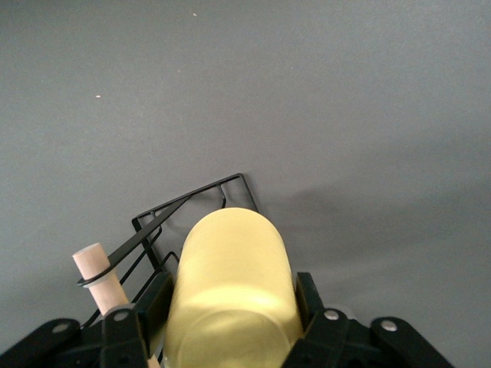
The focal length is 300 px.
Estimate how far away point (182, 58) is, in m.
0.30
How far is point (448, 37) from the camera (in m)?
0.28
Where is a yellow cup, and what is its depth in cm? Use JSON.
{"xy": [230, 295], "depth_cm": 11.3}
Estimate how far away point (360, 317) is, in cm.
33.9
